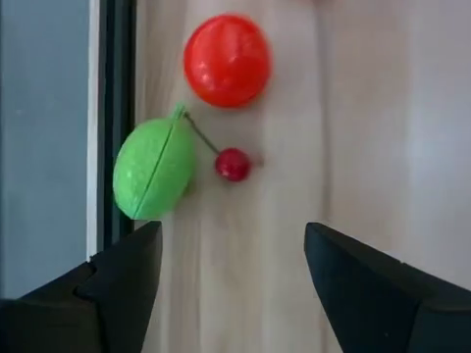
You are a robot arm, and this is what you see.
Question: The small cherry at pixel [232, 164] — how far ahead of the fingertips along the approach axis?
Answer: ~0.098 m

